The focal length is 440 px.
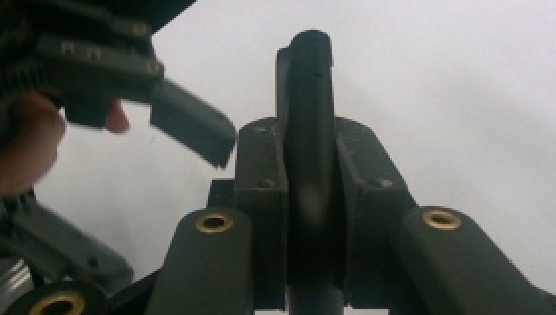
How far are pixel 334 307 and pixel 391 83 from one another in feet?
0.86

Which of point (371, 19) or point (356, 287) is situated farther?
point (371, 19)

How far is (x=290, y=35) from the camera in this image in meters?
0.41

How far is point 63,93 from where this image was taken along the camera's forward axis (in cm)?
19.4

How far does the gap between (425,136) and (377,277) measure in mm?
227

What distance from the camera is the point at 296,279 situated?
89 millimetres

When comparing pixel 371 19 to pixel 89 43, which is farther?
pixel 371 19

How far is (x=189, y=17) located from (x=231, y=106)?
172 millimetres

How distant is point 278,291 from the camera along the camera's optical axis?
0.08 meters

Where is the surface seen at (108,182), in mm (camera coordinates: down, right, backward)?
(23, -156, -400)

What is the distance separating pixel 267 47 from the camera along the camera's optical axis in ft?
1.35

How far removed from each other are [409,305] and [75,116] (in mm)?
186

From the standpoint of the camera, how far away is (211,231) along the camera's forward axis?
73 millimetres

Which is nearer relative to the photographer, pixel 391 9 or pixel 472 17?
pixel 472 17

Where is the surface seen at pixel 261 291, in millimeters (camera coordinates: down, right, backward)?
(26, -3, -84)

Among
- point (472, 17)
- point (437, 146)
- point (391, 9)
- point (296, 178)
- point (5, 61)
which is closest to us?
point (296, 178)

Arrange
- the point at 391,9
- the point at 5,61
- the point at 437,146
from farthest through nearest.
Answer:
the point at 391,9 > the point at 437,146 > the point at 5,61

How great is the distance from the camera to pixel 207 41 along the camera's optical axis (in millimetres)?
457

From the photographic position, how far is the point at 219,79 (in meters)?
0.41

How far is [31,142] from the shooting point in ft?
0.65

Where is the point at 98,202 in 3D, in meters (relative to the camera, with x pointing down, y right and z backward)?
(0.041, -0.162, -0.391)

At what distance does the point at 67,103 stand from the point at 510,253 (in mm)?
236
